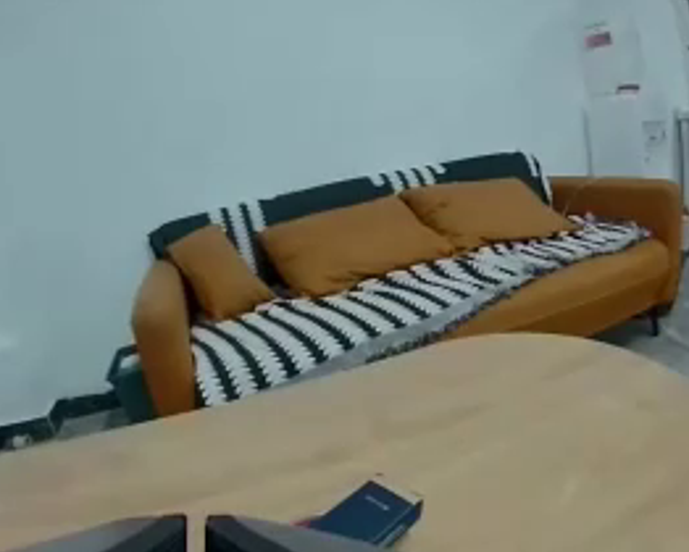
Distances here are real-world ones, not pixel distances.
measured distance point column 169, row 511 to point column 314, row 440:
6.4in
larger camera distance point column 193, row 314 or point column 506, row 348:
Point column 193, row 314
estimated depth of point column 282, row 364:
31.5in
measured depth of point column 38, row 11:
37.0in
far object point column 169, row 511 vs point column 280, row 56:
Point column 280, row 56
